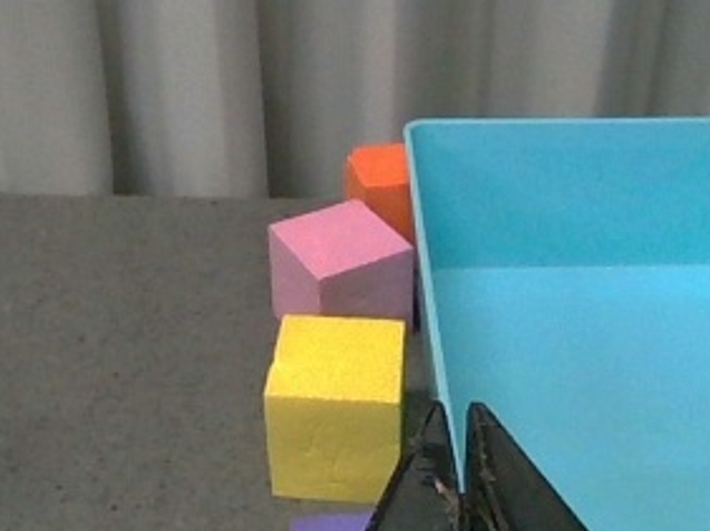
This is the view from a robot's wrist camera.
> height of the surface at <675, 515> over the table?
0.000 m
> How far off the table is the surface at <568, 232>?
0.026 m
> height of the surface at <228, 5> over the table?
0.140 m
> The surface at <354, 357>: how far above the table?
0.064 m
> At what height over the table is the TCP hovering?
0.284 m
